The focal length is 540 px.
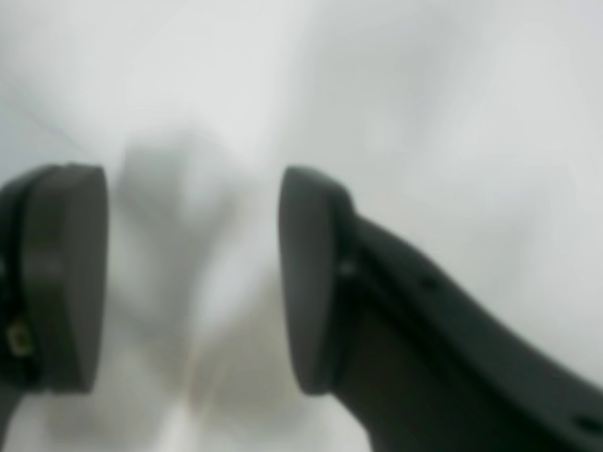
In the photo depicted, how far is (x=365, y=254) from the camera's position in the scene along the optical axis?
8.7 cm

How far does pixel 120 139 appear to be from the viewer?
5.64 inches

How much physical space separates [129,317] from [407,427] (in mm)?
84

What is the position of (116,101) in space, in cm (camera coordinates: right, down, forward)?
(-5.2, -3.5, 14.5)

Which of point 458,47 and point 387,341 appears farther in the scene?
point 458,47

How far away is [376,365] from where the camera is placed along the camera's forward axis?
0.084 m

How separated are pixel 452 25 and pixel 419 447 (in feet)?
0.375

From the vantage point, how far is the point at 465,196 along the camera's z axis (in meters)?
0.148

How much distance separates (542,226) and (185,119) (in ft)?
0.313

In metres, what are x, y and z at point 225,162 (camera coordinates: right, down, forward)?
(-0.021, -0.017, 0.145)

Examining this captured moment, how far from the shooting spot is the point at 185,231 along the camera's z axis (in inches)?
5.57

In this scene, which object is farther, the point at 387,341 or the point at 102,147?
the point at 102,147

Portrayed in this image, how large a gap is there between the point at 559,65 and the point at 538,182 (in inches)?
1.22

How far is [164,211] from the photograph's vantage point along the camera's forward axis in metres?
0.142

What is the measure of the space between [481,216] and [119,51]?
4.21 inches

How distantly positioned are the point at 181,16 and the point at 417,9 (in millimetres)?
63

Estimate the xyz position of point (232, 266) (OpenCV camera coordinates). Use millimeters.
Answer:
(-19, 11, 142)

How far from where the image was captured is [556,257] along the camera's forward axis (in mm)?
149

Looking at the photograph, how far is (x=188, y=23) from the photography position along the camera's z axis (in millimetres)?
149

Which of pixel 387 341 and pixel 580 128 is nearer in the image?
pixel 387 341

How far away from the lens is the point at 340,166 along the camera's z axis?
146 mm
